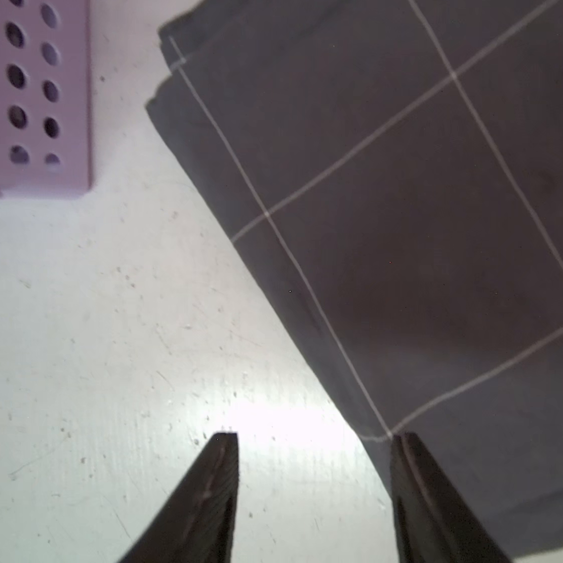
Question: What planar nudge makes the fingers point straight at the cloth @ <496, 157>? Measure in cm.
Answer: 6.5 right / 6.3 up

Question: How deep is the cloth @ <496, 157> relative to the fingertips, in the gripper's pointing direction? Measure in cm. Digits only.
Answer: 7.1

